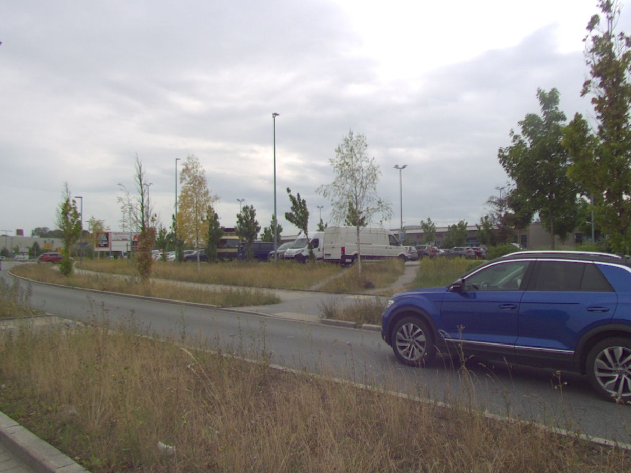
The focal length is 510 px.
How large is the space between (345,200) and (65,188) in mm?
16949

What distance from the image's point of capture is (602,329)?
5184mm

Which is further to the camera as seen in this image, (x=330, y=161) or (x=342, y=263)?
(x=342, y=263)

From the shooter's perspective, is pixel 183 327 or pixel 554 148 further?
pixel 554 148

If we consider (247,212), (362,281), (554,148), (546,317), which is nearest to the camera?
(546,317)

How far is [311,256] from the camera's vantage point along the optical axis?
32645 millimetres

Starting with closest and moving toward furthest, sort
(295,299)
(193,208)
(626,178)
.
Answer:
(626,178) < (295,299) < (193,208)

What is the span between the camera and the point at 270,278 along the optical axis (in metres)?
24.9

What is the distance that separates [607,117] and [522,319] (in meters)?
5.03

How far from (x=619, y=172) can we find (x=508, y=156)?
7.71m

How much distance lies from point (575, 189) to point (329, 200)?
32.8ft

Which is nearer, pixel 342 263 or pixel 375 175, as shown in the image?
pixel 375 175

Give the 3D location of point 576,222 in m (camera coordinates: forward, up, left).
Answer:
(38.84, 1.02, -20.29)

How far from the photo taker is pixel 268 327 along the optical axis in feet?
36.3

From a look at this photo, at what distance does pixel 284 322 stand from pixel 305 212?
777 inches

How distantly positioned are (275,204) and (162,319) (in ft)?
79.6

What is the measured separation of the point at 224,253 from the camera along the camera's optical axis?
4531cm

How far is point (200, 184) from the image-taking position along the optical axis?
31.8m

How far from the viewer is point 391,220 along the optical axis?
21288 millimetres

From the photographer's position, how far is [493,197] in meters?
26.3

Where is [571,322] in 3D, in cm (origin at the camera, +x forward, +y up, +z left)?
(540, -90, -277)

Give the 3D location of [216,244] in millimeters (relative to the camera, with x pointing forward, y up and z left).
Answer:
(44241, -734, 8398)

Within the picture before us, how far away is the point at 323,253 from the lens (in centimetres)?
3271
